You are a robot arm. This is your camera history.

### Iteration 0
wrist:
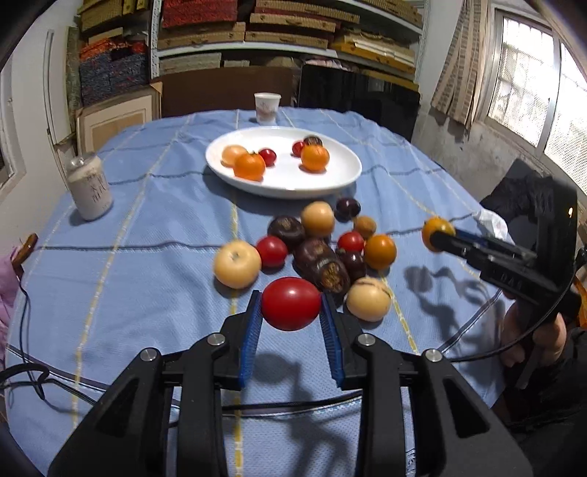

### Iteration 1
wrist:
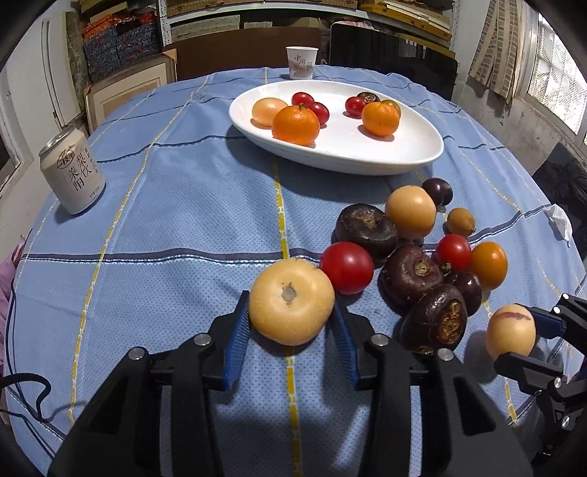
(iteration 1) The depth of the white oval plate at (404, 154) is 22.1 cm.
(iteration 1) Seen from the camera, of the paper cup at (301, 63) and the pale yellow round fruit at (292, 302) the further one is the paper cup.
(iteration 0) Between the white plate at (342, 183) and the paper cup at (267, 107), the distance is 39.8 cm.
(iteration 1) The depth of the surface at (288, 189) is 18.4 cm.
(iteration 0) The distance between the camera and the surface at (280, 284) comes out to 11.7 cm.
